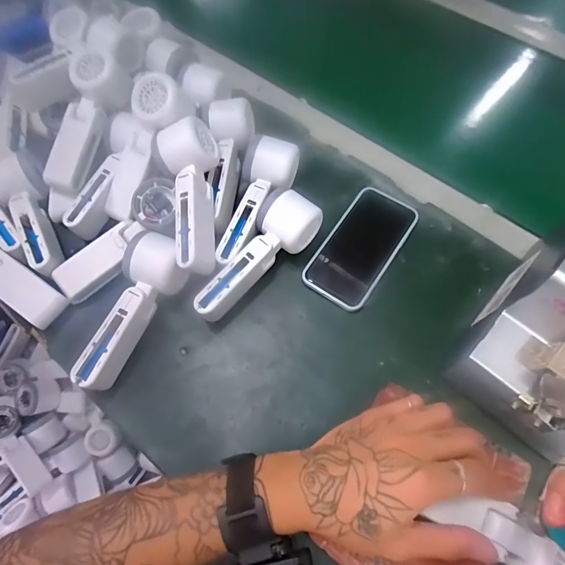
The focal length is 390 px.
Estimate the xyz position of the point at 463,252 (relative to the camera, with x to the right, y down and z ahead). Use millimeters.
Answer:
(201, -34, 432)

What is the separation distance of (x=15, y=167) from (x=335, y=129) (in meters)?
0.381

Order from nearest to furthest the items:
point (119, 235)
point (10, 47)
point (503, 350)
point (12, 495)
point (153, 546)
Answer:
point (153, 546) < point (503, 350) < point (119, 235) < point (10, 47) < point (12, 495)

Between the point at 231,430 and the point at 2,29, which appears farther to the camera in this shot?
the point at 2,29

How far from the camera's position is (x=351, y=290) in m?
0.414

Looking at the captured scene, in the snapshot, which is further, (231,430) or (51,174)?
(51,174)

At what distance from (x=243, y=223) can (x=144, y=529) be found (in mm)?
280

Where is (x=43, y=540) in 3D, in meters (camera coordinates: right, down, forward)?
(-0.170, 0.183, 0.275)

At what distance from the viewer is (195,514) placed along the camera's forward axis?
0.280m

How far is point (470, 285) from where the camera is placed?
0.417m

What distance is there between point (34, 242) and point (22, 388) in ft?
1.263

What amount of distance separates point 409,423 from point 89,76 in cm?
47.1

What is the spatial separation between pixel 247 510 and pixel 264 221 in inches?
10.40

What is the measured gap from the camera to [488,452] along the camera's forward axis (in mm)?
319

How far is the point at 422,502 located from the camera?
0.259 meters

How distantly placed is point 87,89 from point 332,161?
288mm

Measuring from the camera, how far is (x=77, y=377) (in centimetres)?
35.5

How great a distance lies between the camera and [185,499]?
28.7cm

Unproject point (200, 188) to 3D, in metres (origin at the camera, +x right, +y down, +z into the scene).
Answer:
(-0.084, -0.097, 0.400)

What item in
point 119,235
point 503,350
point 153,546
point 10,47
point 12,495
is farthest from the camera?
point 12,495

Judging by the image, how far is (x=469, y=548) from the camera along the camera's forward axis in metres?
0.264

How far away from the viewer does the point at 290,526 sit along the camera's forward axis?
275 millimetres

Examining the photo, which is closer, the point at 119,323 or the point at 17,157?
the point at 119,323
